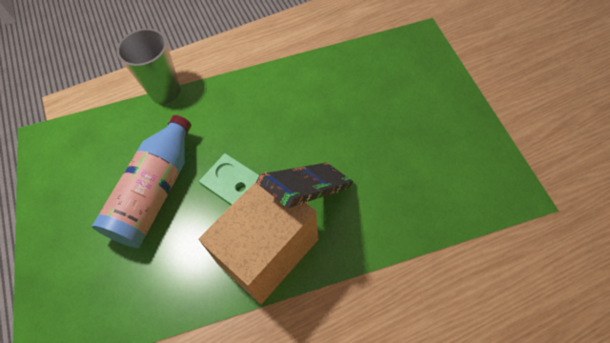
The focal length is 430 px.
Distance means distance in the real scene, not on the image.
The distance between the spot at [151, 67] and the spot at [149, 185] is 166 mm.
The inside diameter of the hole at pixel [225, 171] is 27 mm.
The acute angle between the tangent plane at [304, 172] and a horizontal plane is 48°.
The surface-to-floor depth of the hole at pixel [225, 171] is 5 mm.
